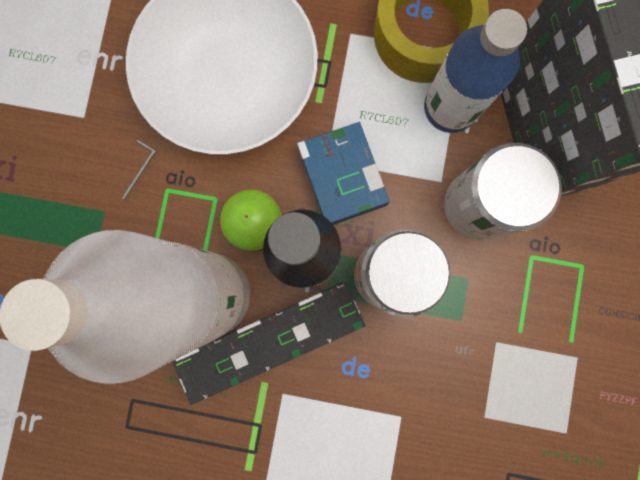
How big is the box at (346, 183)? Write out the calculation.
Real size ≈ 8.9 cm
Endpoints: (328, 132), (358, 215)
Apparent size = sqrt((358 - 328)^2 + (215 - 132)^2) = 88 px
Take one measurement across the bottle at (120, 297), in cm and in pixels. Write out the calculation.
Real size ≈ 8.5 cm
Endpoints: (89, 235), (157, 368)
Apparent size = sqrt((157 - 89)^2 + (368 - 235)^2) = 149 px
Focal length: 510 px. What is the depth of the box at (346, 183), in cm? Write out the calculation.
Depth = focal length * real size / apparent size = 510 * 8.9 / 88 = 51.6 cm
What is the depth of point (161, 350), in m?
0.284
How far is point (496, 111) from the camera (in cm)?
53.7
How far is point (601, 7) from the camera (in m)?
0.349
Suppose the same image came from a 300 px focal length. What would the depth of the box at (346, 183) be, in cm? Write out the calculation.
Depth = focal length * real size / apparent size = 300 * 8.9 / 88 = 30.3 cm
